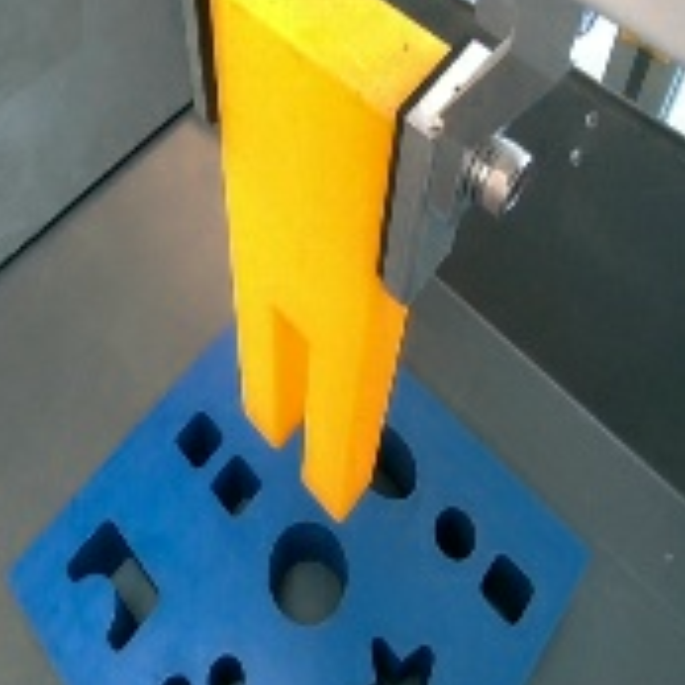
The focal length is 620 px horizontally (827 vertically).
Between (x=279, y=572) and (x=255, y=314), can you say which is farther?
(x=279, y=572)

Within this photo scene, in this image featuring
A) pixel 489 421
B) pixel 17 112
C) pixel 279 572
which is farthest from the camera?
pixel 17 112

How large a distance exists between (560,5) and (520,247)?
343mm

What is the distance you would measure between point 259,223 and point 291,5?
49 mm

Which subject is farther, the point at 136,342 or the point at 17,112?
the point at 17,112

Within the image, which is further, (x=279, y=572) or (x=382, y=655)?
(x=279, y=572)

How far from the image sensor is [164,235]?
49.5cm

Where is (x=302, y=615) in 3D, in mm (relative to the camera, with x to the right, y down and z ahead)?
(-24, 120, 369)

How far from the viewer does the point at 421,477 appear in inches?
14.18

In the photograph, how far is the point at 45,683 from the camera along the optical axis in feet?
1.152

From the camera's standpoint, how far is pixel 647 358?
39.6cm

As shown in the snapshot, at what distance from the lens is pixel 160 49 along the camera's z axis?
1.812ft

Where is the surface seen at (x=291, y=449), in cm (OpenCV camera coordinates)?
(-3.1, 4.7, 36.4)

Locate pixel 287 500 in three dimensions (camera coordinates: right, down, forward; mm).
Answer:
(-32, 67, 351)

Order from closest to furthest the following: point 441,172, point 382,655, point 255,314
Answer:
point 441,172 → point 255,314 → point 382,655

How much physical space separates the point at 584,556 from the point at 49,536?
0.291m

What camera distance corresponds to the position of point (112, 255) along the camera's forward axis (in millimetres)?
485

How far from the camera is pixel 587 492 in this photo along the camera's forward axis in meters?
0.413

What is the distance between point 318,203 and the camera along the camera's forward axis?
139 mm

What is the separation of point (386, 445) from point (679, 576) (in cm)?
18.3

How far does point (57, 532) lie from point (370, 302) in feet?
0.883

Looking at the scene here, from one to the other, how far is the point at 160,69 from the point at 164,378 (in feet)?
0.795

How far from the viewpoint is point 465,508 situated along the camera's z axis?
353 mm
